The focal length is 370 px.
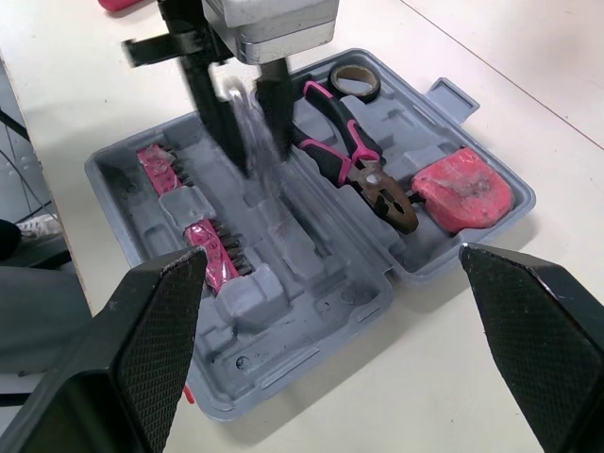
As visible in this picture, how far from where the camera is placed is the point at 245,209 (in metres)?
0.250

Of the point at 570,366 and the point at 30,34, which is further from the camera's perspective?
the point at 30,34

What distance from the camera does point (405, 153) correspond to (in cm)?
27.1

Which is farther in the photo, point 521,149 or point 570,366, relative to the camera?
point 521,149

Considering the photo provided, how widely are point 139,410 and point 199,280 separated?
0.040 meters

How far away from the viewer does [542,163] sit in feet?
0.936

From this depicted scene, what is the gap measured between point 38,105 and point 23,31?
117 millimetres

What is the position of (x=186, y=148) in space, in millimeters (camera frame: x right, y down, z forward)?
(-87, -60, 277)

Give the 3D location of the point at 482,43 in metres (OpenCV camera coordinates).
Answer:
(0.182, -0.187, 0.368)

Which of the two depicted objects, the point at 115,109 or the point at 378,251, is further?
the point at 115,109

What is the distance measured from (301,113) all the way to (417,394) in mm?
218

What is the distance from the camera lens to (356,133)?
275 millimetres

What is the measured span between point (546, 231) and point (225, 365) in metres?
0.228

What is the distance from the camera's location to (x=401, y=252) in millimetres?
235

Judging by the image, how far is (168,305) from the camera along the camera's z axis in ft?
0.243

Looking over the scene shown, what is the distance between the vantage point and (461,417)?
0.638ft

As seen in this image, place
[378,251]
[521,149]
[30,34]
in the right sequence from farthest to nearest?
[30,34]
[521,149]
[378,251]

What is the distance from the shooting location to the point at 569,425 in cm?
6.2

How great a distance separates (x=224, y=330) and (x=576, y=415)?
0.173m

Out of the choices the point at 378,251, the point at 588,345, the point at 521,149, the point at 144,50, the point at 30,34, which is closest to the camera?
the point at 588,345

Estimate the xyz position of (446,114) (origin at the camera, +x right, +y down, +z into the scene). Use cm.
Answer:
(11.1, -8.8, 28.2)

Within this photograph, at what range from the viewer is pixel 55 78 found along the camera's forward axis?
1.103 ft

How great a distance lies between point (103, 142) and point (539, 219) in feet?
1.097
